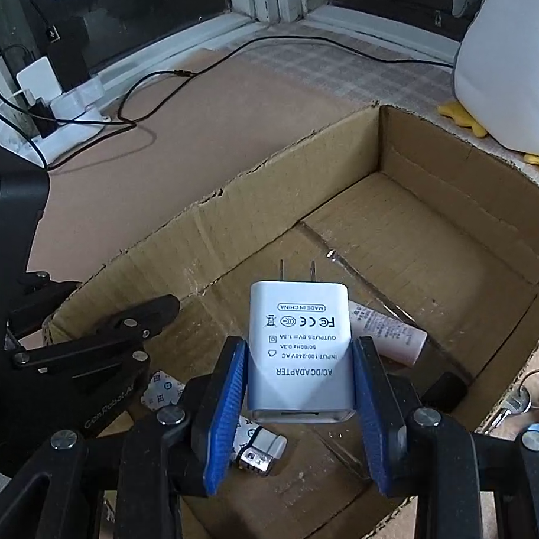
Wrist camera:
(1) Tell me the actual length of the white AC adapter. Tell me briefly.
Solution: Best guess, 4.8 cm.
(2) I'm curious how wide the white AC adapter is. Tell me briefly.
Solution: Best guess: 3.2 cm.
